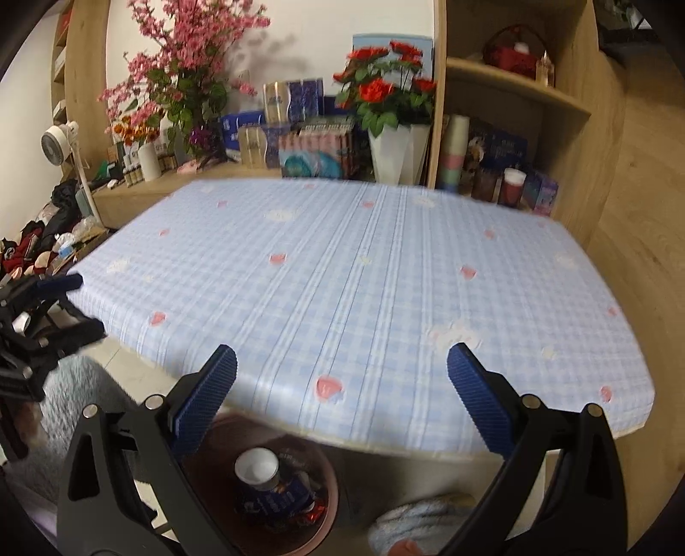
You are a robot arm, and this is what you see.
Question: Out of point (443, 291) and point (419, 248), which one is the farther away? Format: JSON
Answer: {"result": "point (419, 248)"}

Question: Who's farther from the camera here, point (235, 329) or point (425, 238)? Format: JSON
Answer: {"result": "point (425, 238)"}

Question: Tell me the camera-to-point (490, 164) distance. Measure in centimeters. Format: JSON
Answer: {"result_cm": 75.3}

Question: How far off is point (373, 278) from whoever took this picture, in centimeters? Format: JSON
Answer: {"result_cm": 36.6}

